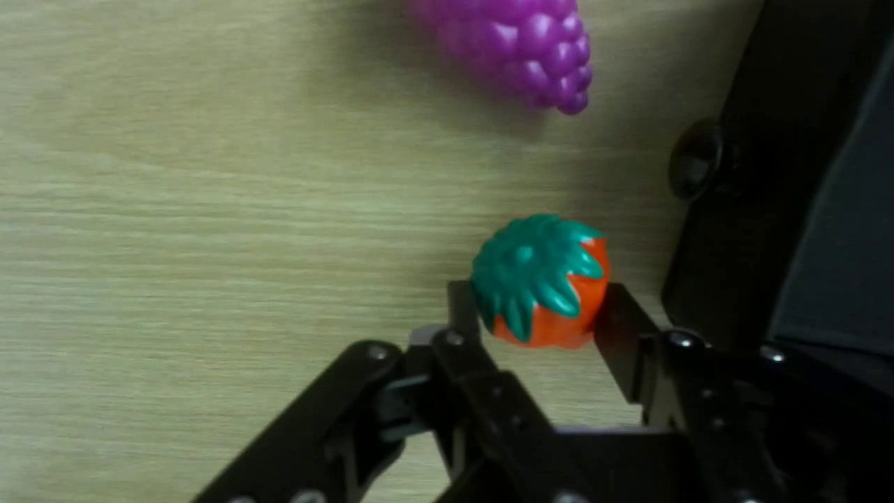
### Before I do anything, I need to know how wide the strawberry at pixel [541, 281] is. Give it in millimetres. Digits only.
42

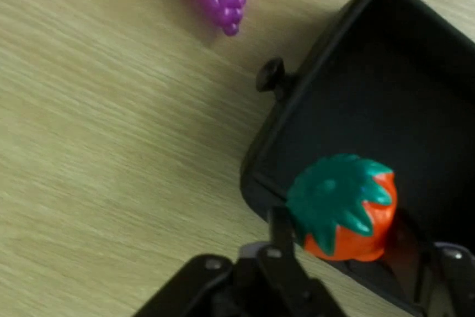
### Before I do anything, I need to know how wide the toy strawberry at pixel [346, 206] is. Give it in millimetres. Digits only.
43

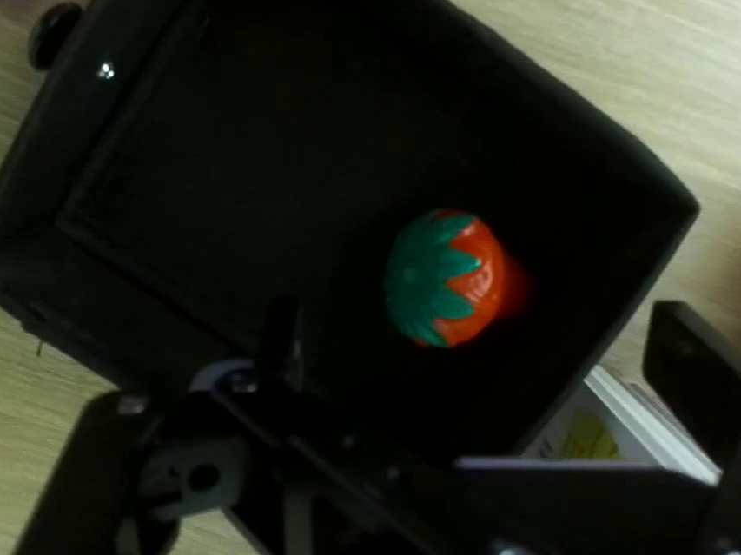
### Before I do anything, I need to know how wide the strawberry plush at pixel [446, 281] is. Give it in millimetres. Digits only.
45

